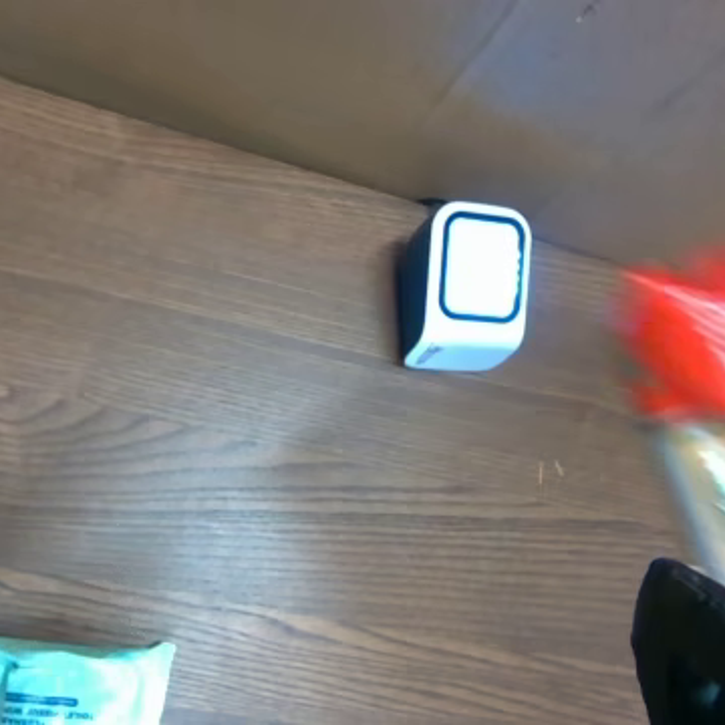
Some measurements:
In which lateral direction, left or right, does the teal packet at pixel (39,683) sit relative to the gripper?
left

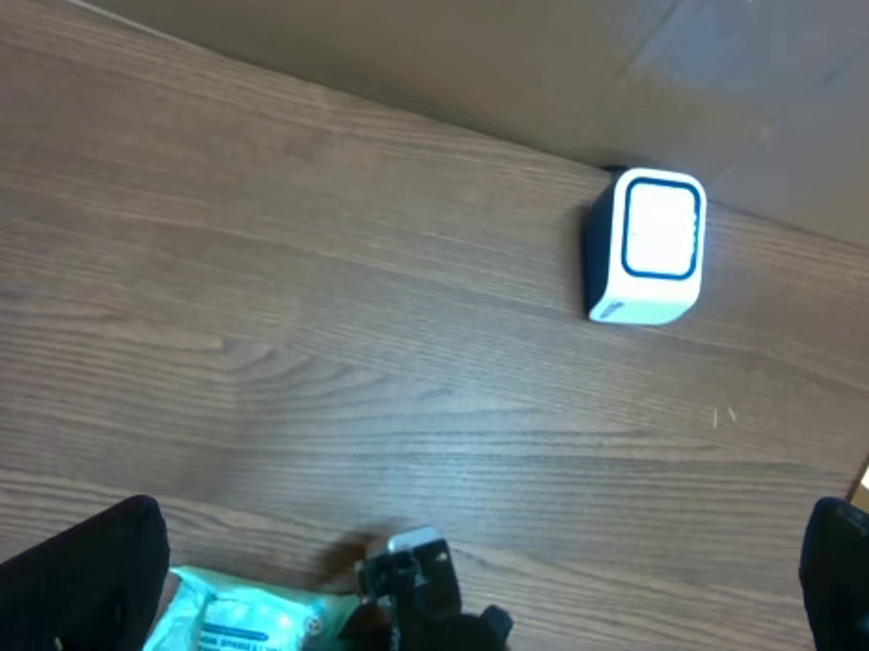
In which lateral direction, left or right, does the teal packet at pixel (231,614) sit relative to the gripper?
left

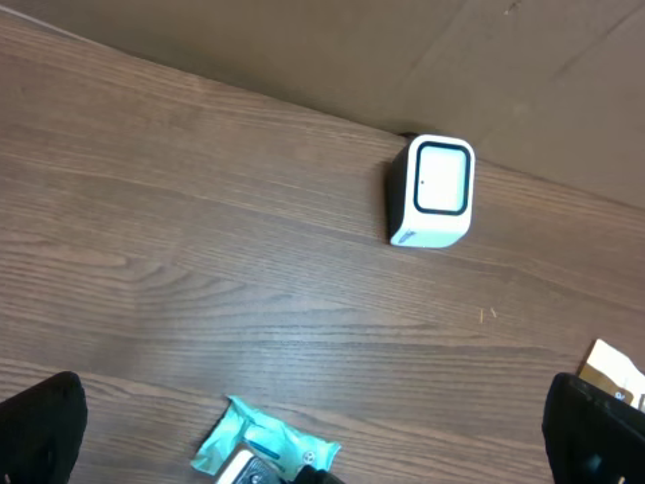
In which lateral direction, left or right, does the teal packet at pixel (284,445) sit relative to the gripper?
left

